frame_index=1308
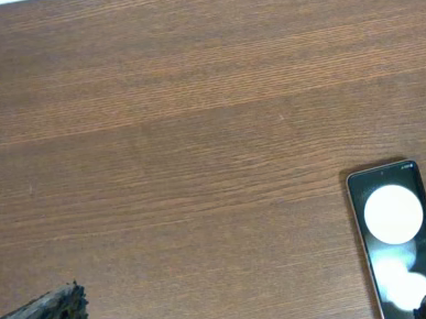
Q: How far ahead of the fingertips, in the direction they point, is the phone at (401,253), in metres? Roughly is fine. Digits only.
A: 0.21
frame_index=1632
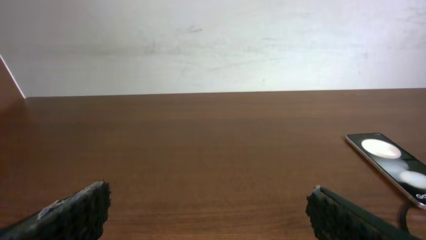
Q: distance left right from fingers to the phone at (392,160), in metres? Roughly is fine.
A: 0.29 right
